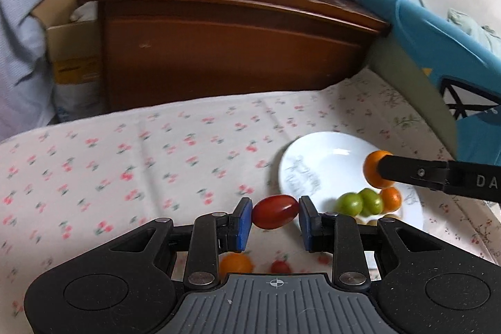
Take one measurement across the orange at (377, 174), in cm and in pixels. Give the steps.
True span ≈ 3.1 cm
Edge pixels: (376, 150), (379, 189)
Apparent span = √((379 − 376)² + (189 − 150)²) = 39 px
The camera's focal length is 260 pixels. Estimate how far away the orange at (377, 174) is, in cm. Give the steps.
Distance from the camera = focal length × true span ÷ apparent span = 260 × 3.1 ÷ 39 = 20.7 cm
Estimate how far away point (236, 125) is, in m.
0.343
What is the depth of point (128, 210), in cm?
21.4
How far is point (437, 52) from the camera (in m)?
0.331
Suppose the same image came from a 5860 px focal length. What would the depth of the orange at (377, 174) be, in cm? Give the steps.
Distance from the camera = focal length × true span ÷ apparent span = 5860 × 3.1 ÷ 39 = 465.8 cm
